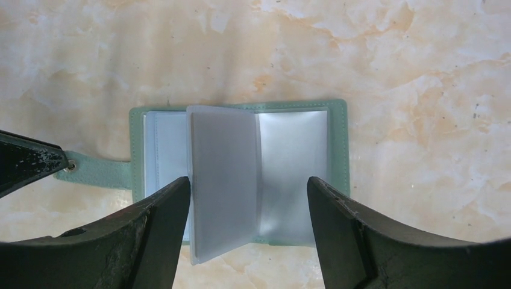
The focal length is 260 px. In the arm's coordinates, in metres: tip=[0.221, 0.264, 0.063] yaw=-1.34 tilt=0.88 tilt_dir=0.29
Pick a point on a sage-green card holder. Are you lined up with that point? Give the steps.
Sage-green card holder: pixel (249, 150)
Where the gripper would land if it went straight down: (253, 174)
Gap right in the picture ≈ -0.003 m
Gap up in the picture ≈ 0.018 m
Picture right, in the arm's axes = (cos(yaw), sin(yaw)) = (cos(-1.34), sin(-1.34)) = (0.229, -0.973)
Picture up, in the arm's axes = (-sin(yaw), cos(yaw)) = (0.973, 0.229)
Move = gap right × picture right + gap up × picture up = -0.003 × (0.229, -0.973) + 0.018 × (0.973, 0.229) = (0.017, 0.007) m
Target = tip + move = (0.221, 0.264) + (0.017, 0.007) = (0.238, 0.271) m
Distance to move = √(0.017² + 0.007²) = 0.018 m
Lined up (within 0.02 m)? 0.018 < 0.02, so yes
